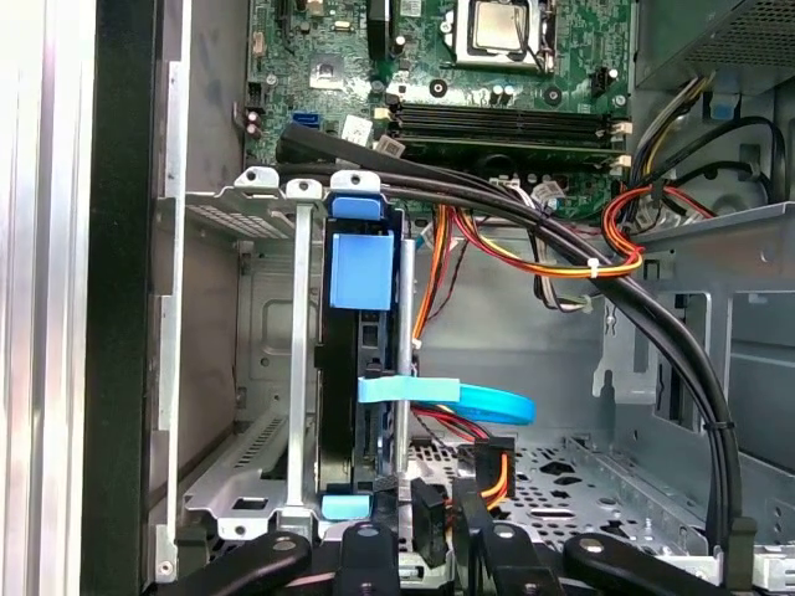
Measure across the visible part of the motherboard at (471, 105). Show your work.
True span ~ 24.4 cm
Edge pixels: (248, 97), (627, 111)
Apparent span = sqrt((627 - 248)**2 + (111 - 97)**2) = 379 px
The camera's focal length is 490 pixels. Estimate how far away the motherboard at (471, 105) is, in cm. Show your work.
Distance = focal length * true span / apparent span = 490 * 24.4 / 379 = 31.5 cm
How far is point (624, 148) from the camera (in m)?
0.297
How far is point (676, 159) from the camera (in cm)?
30.5
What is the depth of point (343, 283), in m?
0.171
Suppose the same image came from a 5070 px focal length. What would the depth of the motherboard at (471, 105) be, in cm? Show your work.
Distance = focal length * true span / apparent span = 5070 * 24.4 / 379 = 326.4 cm
